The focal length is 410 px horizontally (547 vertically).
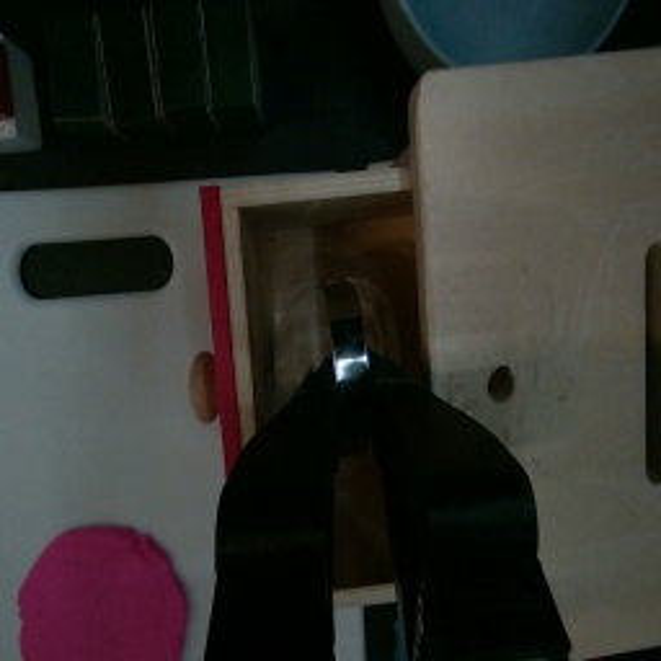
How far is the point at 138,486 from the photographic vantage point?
0.802 feet

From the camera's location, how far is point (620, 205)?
0.130 meters

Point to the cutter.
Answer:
(344, 334)

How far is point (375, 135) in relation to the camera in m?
0.250

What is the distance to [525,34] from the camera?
9.21 inches

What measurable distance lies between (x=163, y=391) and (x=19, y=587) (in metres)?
0.123

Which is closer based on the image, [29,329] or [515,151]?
[515,151]

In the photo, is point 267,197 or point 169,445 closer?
point 267,197

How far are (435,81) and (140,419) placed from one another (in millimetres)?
213

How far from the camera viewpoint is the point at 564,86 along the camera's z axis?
0.419 feet

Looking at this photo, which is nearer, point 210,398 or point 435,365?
point 435,365

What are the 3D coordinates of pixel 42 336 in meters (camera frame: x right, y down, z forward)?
(-0.171, 0.003, 0.239)

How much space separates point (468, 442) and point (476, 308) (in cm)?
5.2

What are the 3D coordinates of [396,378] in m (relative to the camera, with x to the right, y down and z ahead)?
(0.020, 0.010, 0.115)

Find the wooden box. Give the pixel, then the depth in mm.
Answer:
[530, 262], 127 mm

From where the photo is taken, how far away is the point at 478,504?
0.071 meters

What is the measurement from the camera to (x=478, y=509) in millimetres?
71

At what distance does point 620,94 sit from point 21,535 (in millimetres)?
335

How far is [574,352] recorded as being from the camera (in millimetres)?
130
